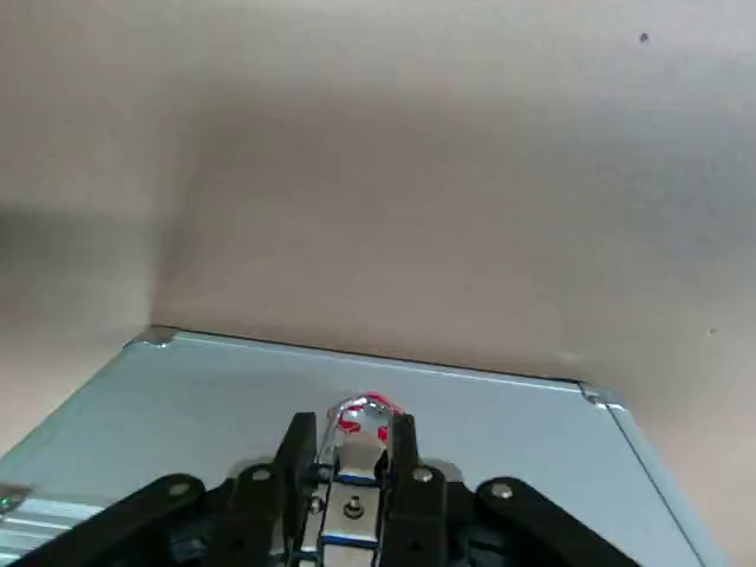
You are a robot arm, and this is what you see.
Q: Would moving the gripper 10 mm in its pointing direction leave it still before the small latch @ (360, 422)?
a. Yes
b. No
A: a.
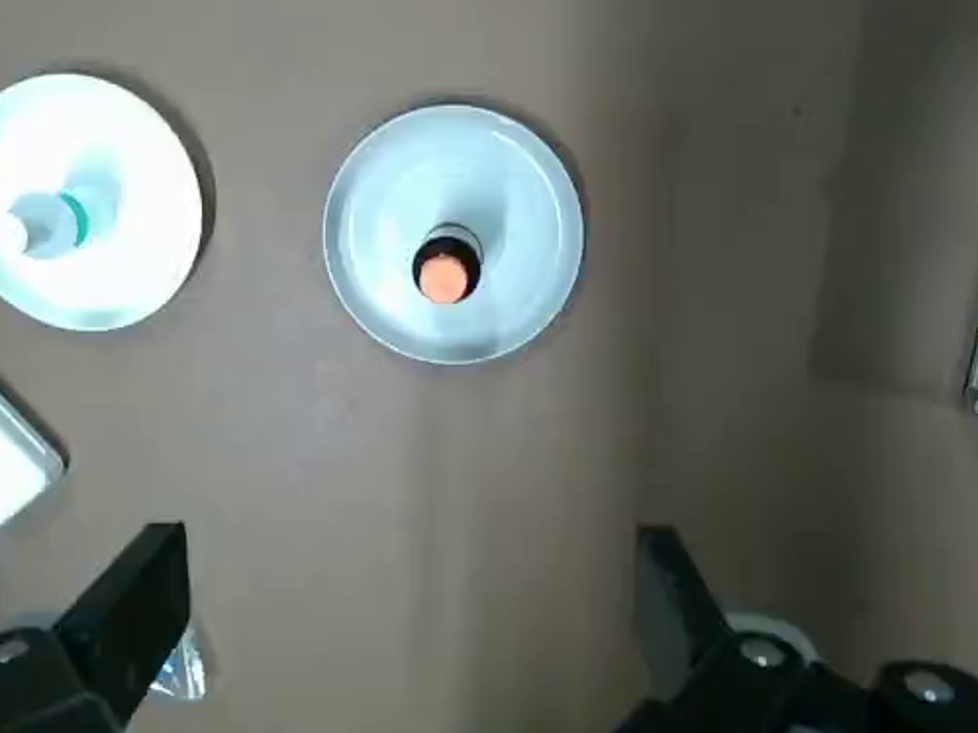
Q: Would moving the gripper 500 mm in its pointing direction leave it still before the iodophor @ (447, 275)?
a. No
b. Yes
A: a.
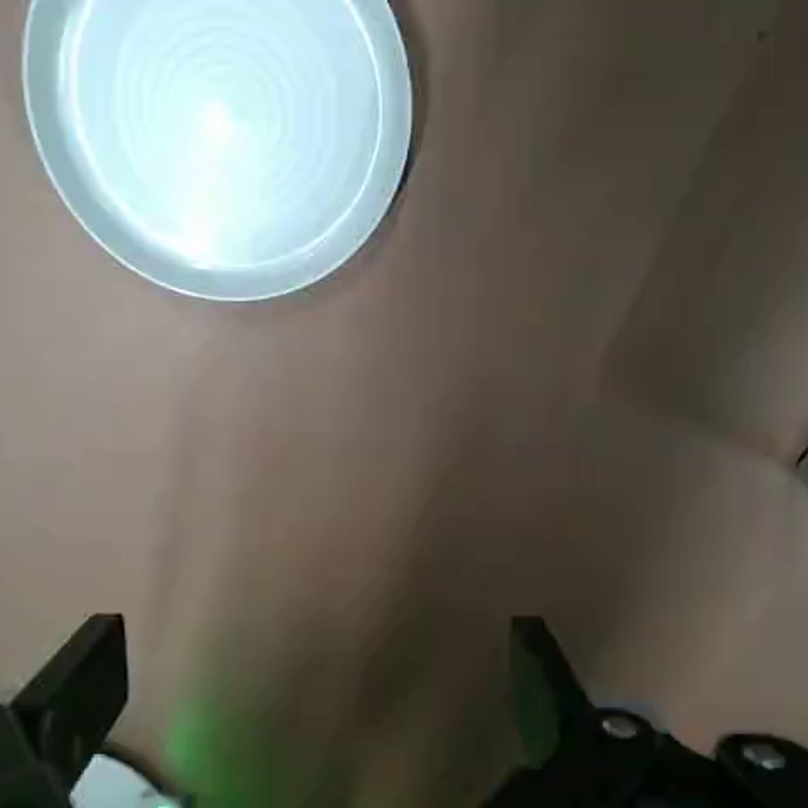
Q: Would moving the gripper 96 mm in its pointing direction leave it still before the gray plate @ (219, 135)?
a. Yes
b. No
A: a.
